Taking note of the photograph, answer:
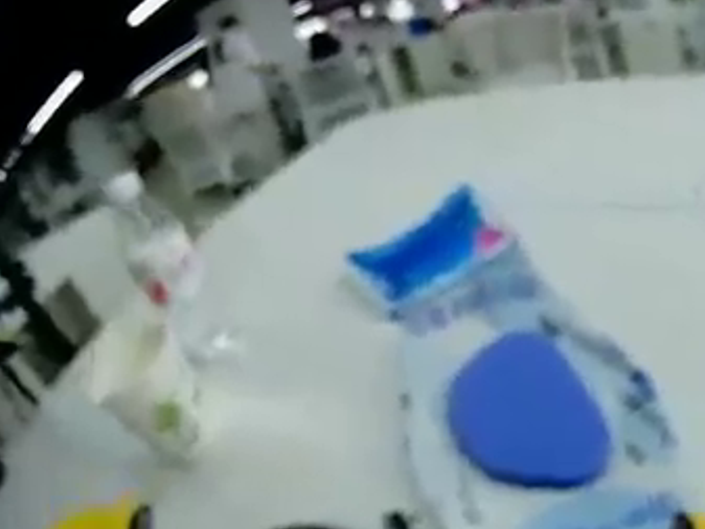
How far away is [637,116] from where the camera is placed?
535 mm

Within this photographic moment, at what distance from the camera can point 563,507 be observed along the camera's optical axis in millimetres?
155

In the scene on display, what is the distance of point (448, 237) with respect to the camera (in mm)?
370

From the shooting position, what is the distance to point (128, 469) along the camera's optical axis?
0.296 metres

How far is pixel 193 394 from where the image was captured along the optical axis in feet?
0.924

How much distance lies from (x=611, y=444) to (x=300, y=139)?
3.489 meters

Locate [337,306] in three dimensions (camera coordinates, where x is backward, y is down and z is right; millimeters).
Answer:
(-378, 35, -13)

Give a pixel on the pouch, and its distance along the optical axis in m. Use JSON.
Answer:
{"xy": [532, 438], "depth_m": 0.188}

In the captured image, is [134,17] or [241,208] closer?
[241,208]

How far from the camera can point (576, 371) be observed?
214 millimetres

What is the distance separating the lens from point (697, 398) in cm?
17.3

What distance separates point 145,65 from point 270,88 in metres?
2.451

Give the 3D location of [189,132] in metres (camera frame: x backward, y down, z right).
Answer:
(-2.864, -0.933, -1.143)

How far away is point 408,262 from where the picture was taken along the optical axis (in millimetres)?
359

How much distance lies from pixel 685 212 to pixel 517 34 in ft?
5.204

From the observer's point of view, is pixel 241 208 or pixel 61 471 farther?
pixel 241 208

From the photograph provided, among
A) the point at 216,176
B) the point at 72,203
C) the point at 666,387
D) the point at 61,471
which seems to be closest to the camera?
the point at 666,387

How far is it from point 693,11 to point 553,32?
5.051 feet
